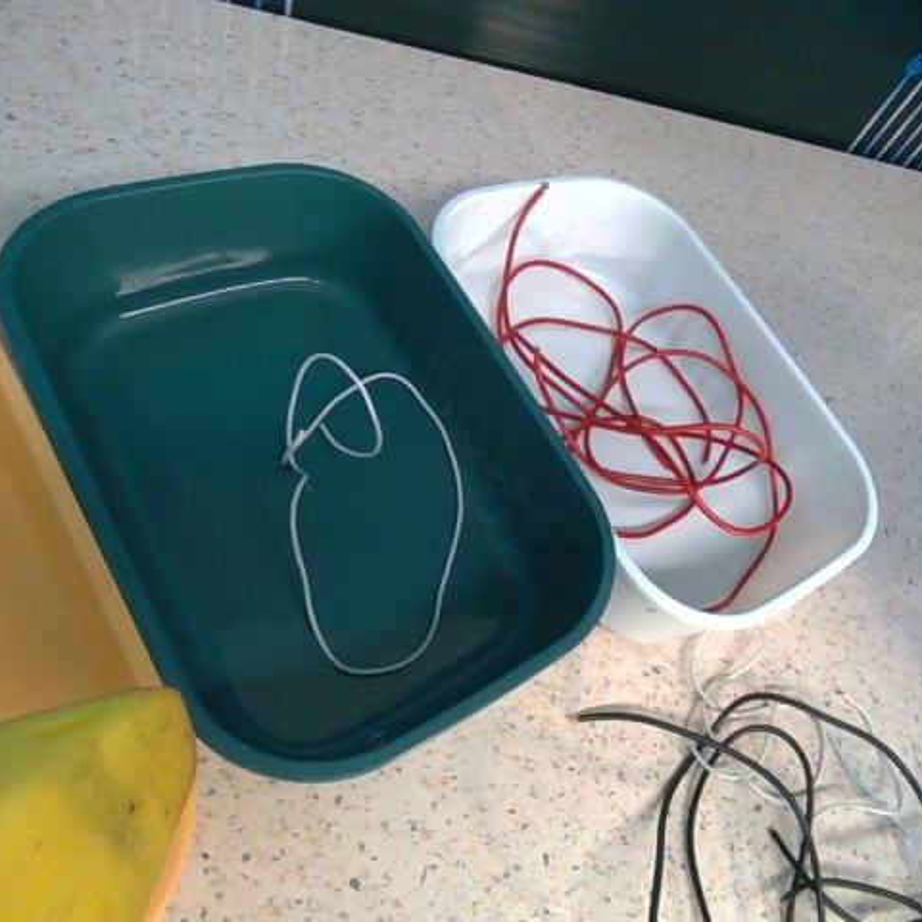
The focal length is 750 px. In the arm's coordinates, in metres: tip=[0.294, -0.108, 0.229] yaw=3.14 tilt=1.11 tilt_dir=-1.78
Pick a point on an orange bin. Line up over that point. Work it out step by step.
Orange bin: at (12, 558)
Where the gripper would land: (322, 875)
Error right in the picture ≈ -0.129 m
Error up in the picture ≈ 0.096 m
Picture right, in the arm's axes = (cos(yaw), sin(yaw)) = (cos(3.14), sin(3.14)) = (-1.000, 0.002)
Picture up, in the arm's axes = (-sin(yaw), cos(yaw)) = (-0.002, -1.000)
Move = error right · picture right + error up · picture up = -0.129 · (-1.000, 0.002) + 0.096 · (-0.002, -1.000) = (0.129, -0.096) m
Goal = tip + move = (0.294, -0.108) + (0.129, -0.096) = (0.423, -0.204) m
Distance to move = √(0.129² + (-0.096)²) = 0.161 m
Lined up before moving (within 0.02 m)? 0.161 ≥ 0.02, so no
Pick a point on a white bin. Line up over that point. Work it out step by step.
White bin: at (838, 461)
Where the gripper would land: (322, 875)
Error right in the picture ≈ 0.217 m
Error up in the picture ≈ 0.191 m
Picture right, in the arm's axes = (cos(yaw), sin(yaw)) = (cos(3.14), sin(3.14)) = (-1.000, 0.002)
Picture up, in the arm's axes = (-sin(yaw), cos(yaw)) = (-0.002, -1.000)
Move = error right · picture right + error up · picture up = 0.217 · (-1.000, 0.002) + 0.191 · (-0.002, -1.000) = (-0.217, -0.191) m
Goal = tip + move = (0.294, -0.108) + (-0.217, -0.191) = (0.077, -0.299) m
Distance to move = √((-0.217)² + (-0.191)²) = 0.289 m
Lined up before moving (within 0.02 m)? 0.289 ≥ 0.02, so no
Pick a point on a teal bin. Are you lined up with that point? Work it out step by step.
Teal bin: at (70, 308)
Where the gripper would land: (322, 875)
Error right in the picture ≈ -0.141 m
Error up in the picture ≈ 0.196 m
Picture right, in the arm's axes = (cos(yaw), sin(yaw)) = (cos(3.14), sin(3.14)) = (-1.000, 0.002)
Picture up, in the arm's axes = (-sin(yaw), cos(yaw)) = (-0.002, -1.000)
Move = error right · picture right + error up · picture up = -0.141 · (-1.000, 0.002) + 0.196 · (-0.002, -1.000) = (0.141, -0.196) m
Goal = tip + move = (0.294, -0.108) + (0.141, -0.196) = (0.435, -0.304) m
Distance to move = √(0.141² + (-0.196)²) = 0.241 m
Lined up (within 0.02 m)? 0.241 ≥ 0.02, so no
